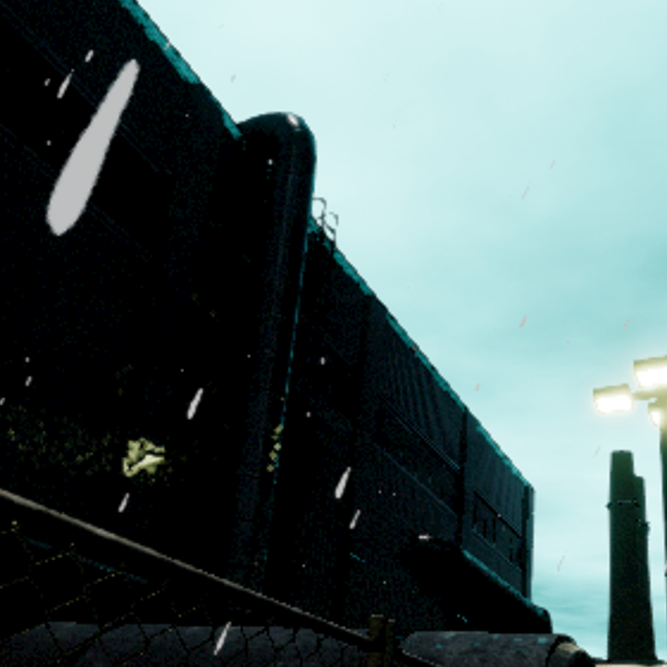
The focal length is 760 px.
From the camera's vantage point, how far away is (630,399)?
15153mm

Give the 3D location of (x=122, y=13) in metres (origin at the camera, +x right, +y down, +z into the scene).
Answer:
(-3.88, -5.54, 15.16)

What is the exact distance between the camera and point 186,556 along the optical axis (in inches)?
531

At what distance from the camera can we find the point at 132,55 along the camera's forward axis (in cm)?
1515

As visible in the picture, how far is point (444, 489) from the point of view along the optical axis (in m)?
25.9

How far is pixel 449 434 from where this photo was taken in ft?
87.7

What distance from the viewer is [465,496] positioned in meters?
26.6

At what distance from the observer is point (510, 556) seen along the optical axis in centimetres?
3138

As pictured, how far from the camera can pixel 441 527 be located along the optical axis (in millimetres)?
24792

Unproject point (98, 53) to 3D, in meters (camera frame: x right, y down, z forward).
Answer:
(-4.12, -4.62, 14.33)

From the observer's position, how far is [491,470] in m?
30.4
